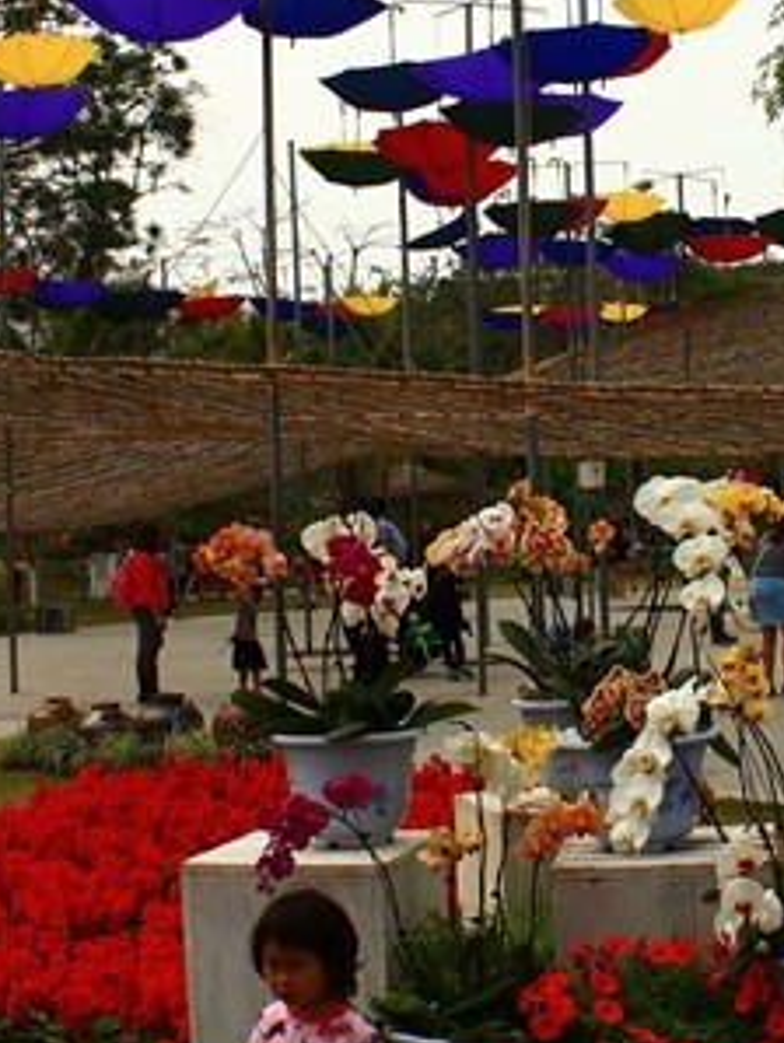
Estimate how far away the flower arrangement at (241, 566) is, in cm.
554.1
